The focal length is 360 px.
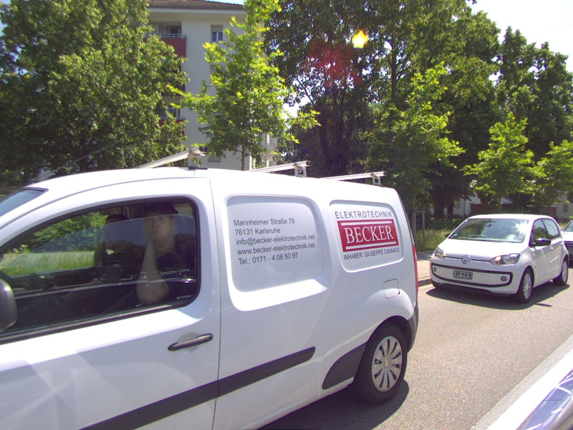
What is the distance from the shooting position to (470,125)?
23954mm

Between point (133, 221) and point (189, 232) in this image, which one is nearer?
point (133, 221)

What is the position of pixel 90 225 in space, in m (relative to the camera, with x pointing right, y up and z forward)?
(-0.94, -0.05, 1.70)

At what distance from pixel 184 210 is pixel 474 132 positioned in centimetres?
2783

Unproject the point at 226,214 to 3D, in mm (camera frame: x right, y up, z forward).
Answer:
(-349, 4, 2048)

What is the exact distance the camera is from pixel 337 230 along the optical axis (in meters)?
2.62

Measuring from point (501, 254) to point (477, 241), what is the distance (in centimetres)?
58

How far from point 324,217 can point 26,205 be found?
1.76m

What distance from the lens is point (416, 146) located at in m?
13.4

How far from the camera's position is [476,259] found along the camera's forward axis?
6.26 metres

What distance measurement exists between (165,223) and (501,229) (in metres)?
8.02

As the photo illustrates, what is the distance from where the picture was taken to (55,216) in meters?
1.51

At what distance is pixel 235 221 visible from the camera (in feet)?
6.77

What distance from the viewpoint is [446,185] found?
28079mm

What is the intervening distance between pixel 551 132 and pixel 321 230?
37.5 metres

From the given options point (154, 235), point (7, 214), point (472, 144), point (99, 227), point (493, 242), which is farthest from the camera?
point (472, 144)

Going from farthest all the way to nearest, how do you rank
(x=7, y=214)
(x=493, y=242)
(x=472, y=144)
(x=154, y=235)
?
(x=472, y=144) → (x=493, y=242) → (x=154, y=235) → (x=7, y=214)

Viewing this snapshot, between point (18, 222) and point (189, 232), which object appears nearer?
point (18, 222)

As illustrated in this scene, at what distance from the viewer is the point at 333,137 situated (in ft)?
53.2

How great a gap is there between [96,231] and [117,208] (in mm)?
136

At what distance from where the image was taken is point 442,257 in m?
6.86

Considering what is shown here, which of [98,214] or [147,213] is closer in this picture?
[98,214]

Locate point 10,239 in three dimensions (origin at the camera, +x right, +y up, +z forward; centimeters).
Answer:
(-110, -9, 140)
